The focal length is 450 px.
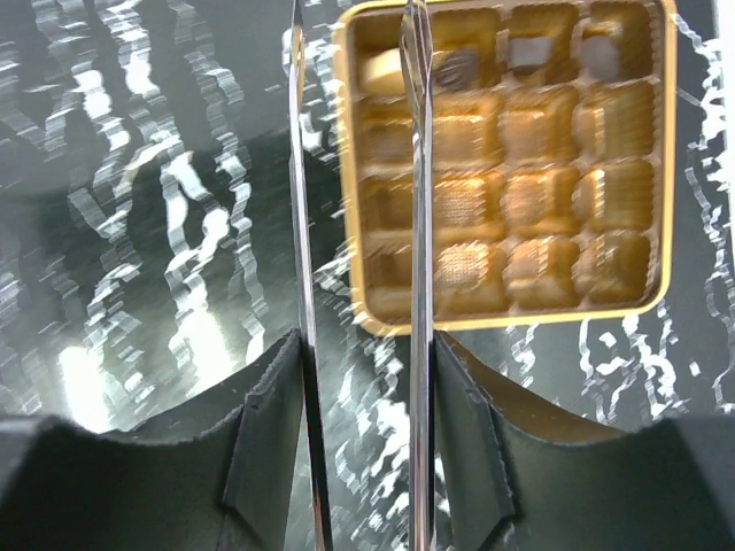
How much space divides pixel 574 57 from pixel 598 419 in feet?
0.822

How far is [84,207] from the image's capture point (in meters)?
0.310

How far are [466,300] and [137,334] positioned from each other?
23.4 centimetres

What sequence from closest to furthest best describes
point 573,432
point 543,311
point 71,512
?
1. point 71,512
2. point 573,432
3. point 543,311

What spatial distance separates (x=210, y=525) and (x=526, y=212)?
278 millimetres

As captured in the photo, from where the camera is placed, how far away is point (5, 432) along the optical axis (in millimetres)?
34

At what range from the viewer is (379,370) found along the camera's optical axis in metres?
0.327

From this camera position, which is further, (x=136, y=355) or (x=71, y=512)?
(x=136, y=355)

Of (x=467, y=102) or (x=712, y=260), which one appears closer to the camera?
(x=467, y=102)

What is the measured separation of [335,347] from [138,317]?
0.143 m

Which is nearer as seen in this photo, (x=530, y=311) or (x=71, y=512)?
(x=71, y=512)

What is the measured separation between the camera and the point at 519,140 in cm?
29.3

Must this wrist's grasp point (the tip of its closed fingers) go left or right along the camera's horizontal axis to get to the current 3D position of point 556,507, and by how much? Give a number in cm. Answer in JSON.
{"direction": "right", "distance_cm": 2.4}

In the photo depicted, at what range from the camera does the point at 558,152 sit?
11.48 inches

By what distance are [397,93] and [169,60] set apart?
0.156 m

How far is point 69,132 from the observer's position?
30.3 centimetres

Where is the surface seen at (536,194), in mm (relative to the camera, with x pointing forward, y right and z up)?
(297, 109, 57)

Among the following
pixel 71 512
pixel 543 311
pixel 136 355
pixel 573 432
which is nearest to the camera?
pixel 71 512

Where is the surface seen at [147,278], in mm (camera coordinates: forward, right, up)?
(317, -159, 1)

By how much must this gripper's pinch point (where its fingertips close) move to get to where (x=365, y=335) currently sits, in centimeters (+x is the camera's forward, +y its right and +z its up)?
(17.4, -0.3, -2.0)

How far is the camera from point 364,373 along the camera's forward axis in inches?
12.88

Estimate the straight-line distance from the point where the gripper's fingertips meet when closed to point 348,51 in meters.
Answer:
0.174

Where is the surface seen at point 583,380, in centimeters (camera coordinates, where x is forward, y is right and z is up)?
(32.8, 15.5, -7.3)

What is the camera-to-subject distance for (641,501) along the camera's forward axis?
0.038 metres

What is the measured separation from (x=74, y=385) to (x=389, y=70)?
0.312 metres

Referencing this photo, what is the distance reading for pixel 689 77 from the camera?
0.298 meters

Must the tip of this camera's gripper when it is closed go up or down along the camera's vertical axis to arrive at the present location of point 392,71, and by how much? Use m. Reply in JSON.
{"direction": "up", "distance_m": 0.141}
